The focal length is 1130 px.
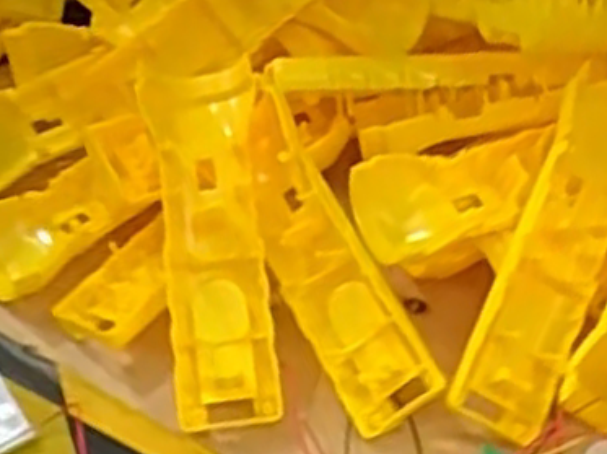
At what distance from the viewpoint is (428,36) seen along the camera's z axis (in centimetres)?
58.9

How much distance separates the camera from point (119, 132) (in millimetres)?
515

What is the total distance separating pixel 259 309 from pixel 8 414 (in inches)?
4.34

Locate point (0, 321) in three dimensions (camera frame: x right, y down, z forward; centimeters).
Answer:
(-13.2, 4.1, 50.6)

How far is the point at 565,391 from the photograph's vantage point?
1.489 ft

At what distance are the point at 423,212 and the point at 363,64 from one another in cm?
7.8

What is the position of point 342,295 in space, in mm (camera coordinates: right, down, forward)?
(17, 29, 483)

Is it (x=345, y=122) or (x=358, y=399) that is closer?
(x=358, y=399)

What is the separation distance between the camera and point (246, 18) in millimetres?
561

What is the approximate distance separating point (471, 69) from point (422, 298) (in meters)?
0.115

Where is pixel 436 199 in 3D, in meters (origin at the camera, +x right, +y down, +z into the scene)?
(0.060, -0.012, 0.506)

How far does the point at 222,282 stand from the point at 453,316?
111 mm

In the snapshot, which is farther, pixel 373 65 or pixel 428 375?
pixel 373 65

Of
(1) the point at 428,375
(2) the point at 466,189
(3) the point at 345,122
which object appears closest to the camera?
(1) the point at 428,375

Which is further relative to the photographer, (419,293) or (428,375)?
(419,293)

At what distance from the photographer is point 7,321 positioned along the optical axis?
506 mm

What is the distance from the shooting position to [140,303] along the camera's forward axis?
495 millimetres

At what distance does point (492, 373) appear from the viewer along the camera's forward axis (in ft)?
1.507

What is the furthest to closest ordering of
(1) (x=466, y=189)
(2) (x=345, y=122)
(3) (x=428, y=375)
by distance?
(2) (x=345, y=122)
(1) (x=466, y=189)
(3) (x=428, y=375)

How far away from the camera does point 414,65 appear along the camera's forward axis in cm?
54.0

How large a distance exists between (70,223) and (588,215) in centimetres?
23.8

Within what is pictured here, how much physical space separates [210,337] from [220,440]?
0.139 feet

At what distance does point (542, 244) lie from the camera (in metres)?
0.472
